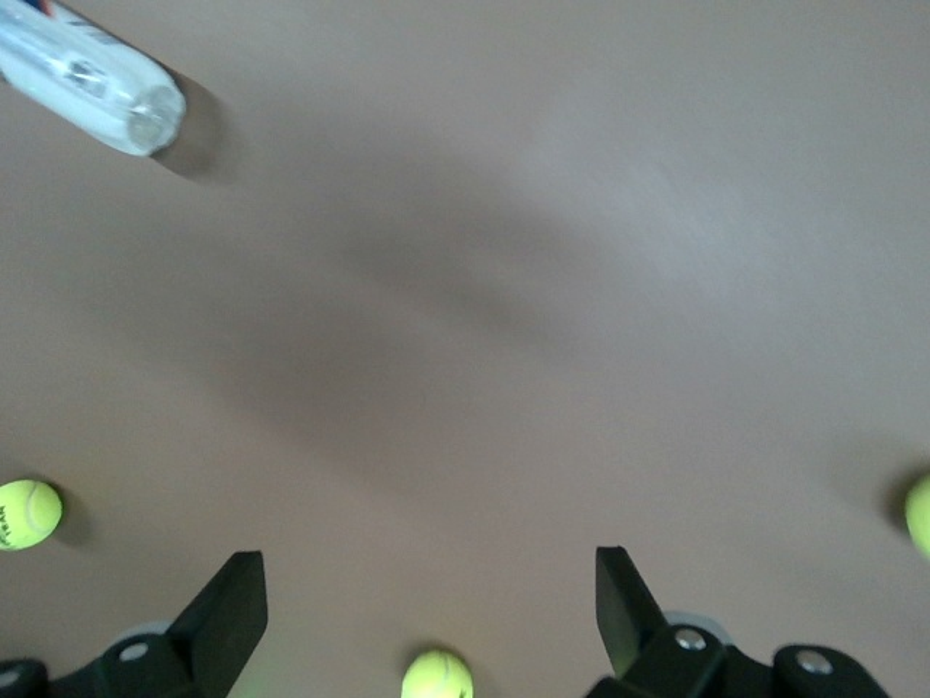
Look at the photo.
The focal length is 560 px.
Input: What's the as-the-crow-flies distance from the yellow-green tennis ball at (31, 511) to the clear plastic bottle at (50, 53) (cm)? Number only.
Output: 43.4
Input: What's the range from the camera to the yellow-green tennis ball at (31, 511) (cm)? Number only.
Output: 56.7
